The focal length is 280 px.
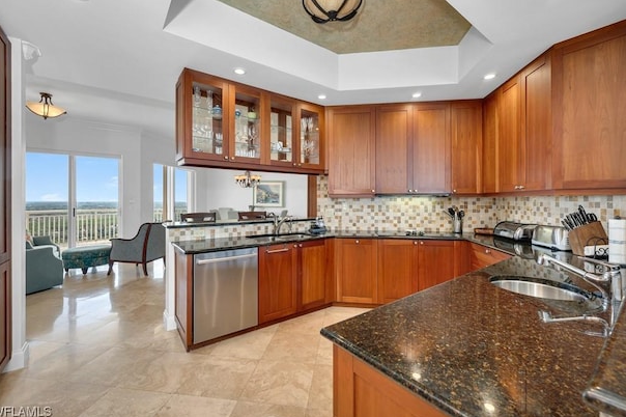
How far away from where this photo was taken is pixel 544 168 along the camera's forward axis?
6.96ft

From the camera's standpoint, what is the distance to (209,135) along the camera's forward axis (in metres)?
2.63

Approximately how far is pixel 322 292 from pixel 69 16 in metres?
3.10

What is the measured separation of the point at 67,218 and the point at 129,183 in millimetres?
1194

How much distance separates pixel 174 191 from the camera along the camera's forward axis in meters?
7.01

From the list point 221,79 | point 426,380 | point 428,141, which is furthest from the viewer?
point 428,141

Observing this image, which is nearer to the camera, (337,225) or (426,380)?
(426,380)

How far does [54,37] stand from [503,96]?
12.6 ft

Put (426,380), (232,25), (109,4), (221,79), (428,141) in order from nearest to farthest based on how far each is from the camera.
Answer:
(426,380) < (109,4) < (232,25) < (221,79) < (428,141)

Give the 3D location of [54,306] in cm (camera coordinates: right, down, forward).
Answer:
(-301, 114, 322)

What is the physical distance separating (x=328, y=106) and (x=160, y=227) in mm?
3348

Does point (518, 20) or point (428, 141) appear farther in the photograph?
point (428, 141)

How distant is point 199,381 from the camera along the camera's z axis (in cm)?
193

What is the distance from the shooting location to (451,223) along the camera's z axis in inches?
138

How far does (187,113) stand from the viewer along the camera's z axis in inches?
96.3

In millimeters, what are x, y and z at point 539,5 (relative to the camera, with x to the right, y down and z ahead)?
(1336, -1197, 1608)

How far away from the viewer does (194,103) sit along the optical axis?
2.55 meters

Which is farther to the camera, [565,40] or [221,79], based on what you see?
[221,79]

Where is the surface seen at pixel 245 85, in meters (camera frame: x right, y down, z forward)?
(-0.69, -1.25, 2.77)

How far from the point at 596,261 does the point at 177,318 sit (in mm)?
3005

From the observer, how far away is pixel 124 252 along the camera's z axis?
4.44 meters

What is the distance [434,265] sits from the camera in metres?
3.02

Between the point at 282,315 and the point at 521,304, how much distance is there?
7.27ft
